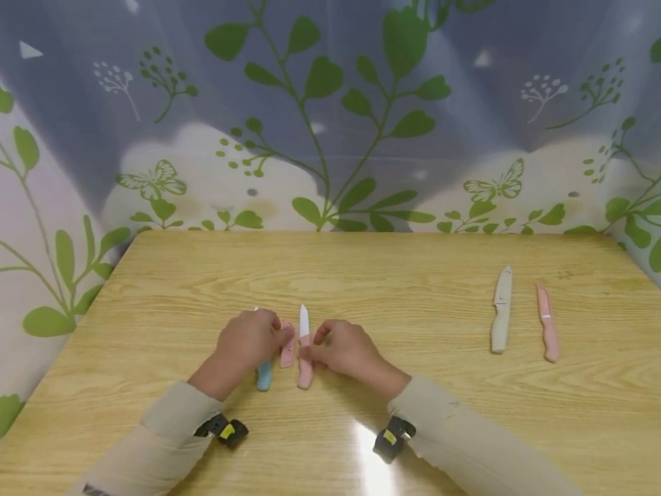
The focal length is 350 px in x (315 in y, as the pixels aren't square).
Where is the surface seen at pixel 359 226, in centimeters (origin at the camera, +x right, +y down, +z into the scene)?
(6.1, -5.0, 71.8)

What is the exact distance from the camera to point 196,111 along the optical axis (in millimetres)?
521

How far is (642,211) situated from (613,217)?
4.7cm

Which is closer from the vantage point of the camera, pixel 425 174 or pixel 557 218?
pixel 425 174

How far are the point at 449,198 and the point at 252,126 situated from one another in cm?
36.8

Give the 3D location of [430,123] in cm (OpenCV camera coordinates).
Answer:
(14.9, -20.6, 50.6)

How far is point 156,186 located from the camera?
65.7 centimetres

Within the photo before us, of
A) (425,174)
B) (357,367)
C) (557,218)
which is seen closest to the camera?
(357,367)

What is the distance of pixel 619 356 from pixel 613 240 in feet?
1.09

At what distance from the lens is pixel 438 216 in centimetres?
66.9

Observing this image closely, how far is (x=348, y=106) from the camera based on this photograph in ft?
1.59

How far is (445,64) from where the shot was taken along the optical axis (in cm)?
44.6

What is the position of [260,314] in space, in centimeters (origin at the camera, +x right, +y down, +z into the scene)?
(-9.2, 9.9, 47.4)

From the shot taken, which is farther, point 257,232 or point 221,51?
point 257,232

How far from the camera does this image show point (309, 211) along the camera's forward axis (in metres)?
0.68

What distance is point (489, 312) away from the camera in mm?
563

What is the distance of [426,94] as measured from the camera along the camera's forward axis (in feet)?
1.54

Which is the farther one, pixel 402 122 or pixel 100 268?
pixel 100 268

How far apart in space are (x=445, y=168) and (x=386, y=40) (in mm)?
244

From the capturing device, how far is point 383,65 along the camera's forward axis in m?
0.44

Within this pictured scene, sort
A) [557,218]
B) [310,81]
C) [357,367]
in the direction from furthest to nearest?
[557,218] > [310,81] > [357,367]

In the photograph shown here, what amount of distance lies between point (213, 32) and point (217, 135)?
0.15 metres

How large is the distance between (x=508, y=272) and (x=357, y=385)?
36.6 centimetres
